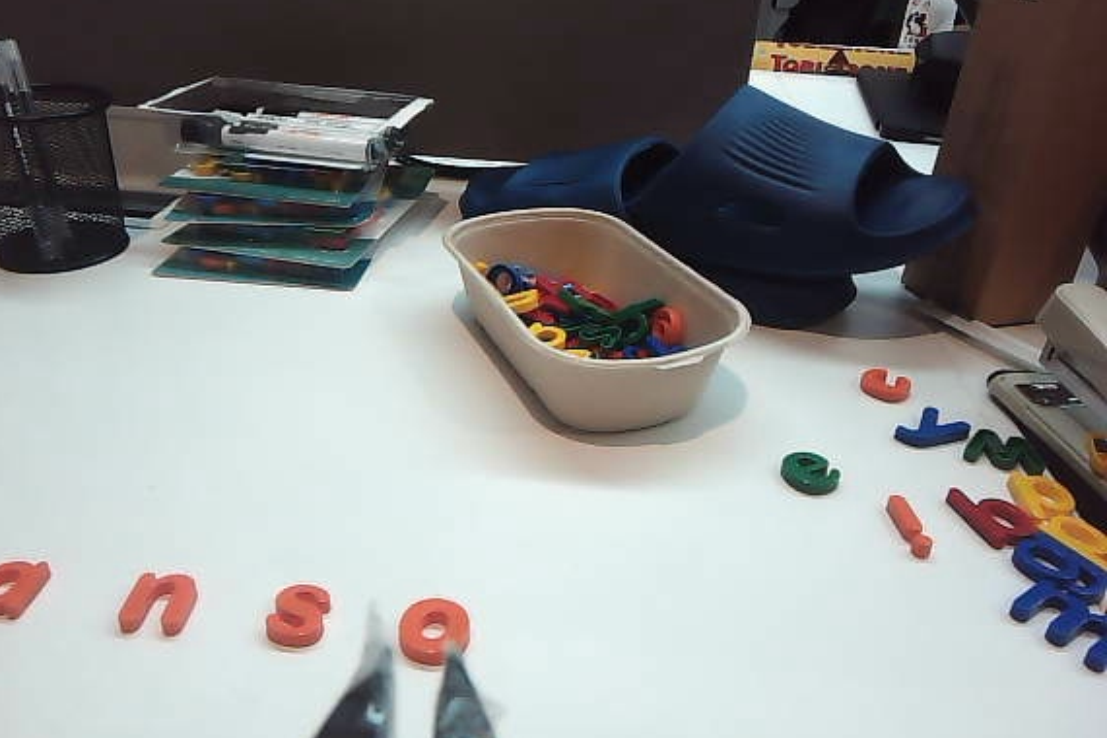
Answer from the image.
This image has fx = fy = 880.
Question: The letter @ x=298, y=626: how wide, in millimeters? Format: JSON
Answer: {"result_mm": 18}

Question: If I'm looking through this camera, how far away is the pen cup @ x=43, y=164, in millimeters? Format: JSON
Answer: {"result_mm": 532}

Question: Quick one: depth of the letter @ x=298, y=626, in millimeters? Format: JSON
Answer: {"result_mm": 305}

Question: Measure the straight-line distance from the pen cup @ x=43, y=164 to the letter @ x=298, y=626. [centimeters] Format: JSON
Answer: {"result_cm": 36.5}

